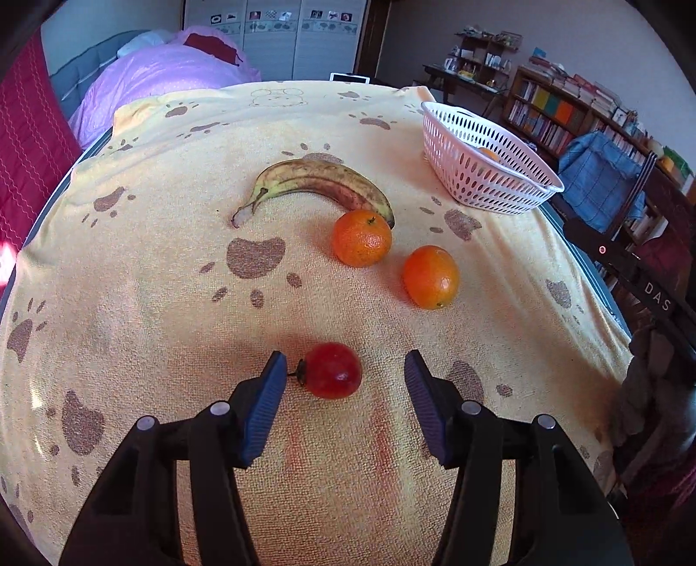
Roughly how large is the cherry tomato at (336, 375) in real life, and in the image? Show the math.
Actual size: about 2.8 cm
Edges: (309, 351), (354, 392)
Size in the image = sqrt((354 - 309)^2 + (392 - 351)^2) = 61 px
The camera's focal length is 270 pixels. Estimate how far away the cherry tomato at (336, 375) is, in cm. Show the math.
Depth = focal length * actual size / size in the image = 270 * 2.8 / 61 = 12.4 cm
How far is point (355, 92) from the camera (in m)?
0.438
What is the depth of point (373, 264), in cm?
17.7
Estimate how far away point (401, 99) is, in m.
0.441
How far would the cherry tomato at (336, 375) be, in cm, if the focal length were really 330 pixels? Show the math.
Depth = focal length * actual size / size in the image = 330 * 2.8 / 61 = 15.1 cm
